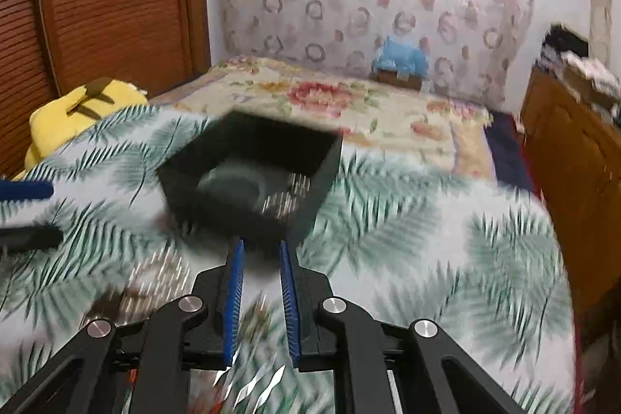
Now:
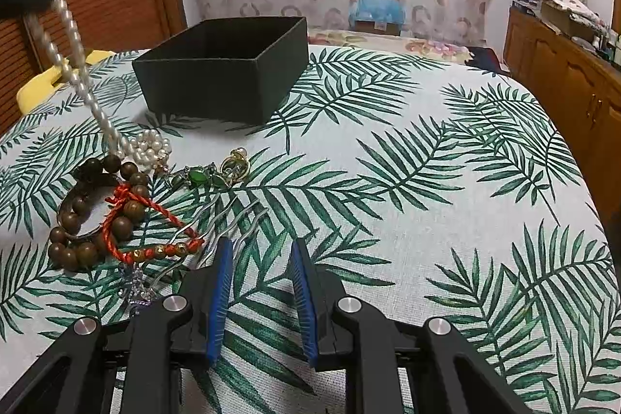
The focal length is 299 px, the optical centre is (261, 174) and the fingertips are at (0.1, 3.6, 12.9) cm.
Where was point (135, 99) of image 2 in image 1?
[154, 189]
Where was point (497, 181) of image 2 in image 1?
[489, 348]
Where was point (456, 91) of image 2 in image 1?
[478, 226]
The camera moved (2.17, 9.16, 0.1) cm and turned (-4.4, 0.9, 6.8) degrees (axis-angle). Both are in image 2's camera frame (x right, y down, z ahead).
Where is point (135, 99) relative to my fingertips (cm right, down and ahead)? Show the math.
Match in image 1: (154, 189)
Lens distortion: too large to triangulate
Depth by eye ≈ 30.9 cm
Right of the camera ≈ -14.3 cm
Down from the camera ≈ -8.5 cm
From the fingertips = (right, down, depth) − fingertips = (-14.3, -8.5, 30.9) − (0.1, 3.6, 12.9) = (-14.4, -12.1, 18.0) cm
Between the fingers? no
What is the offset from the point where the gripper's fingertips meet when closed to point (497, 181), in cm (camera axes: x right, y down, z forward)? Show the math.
Match in image 1: (489, 348)
Lens distortion: too large to triangulate
Depth by eye ≈ 15.8 cm
Right of the camera ≈ 16.2 cm
Down from the camera ≈ 0.5 cm
From the fingertips = (right, down, depth) − fingertips = (16.2, 0.5, 15.8) − (0.1, 3.6, 12.9) = (16.1, -3.1, 2.9) cm
Between the fingers? no
